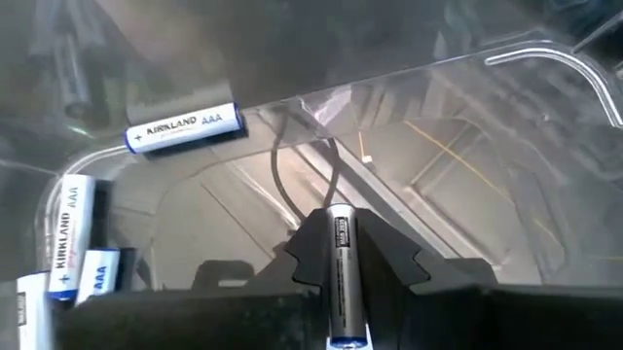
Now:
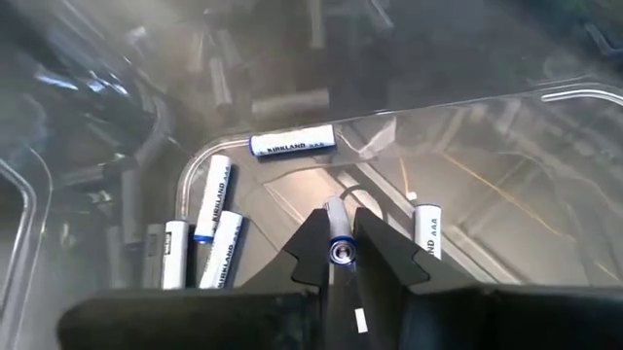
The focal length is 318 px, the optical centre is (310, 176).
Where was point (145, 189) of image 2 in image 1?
[14, 215]
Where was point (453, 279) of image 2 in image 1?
on the gripper
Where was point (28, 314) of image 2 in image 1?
out of view
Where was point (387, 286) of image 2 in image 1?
on the gripper
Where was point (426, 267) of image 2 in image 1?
on the gripper
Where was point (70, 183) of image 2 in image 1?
out of view
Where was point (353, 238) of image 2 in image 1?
on the gripper
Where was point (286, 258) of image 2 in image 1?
on the gripper
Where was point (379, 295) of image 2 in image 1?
on the gripper
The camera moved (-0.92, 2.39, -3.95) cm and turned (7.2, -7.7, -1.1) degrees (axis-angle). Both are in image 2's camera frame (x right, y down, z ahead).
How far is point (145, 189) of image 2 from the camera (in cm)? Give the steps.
Match in image 1: (14, 215)
Lens distortion: small
Corrected for the turn = (14, 215) rotated by (-7.2, 7.7, 1.1) degrees = (79, 245)
Disparity in x = 79 − 145 = -66 px
Pixels from centre = 79 − 310 = -231 px
Depth = (focal length × move right − pixels from centre × move ahead) / disparity = (318 × (-0.92) − (-231) × (-3.95)) / (-66) = (-292.56 − 912.45) / (-66) = -1205.01 / (-66) = 18.3 cm
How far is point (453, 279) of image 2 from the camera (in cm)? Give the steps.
Match in image 1: it moves with the camera, so can't triangulate
Depth by eye ≈ 6.1 cm
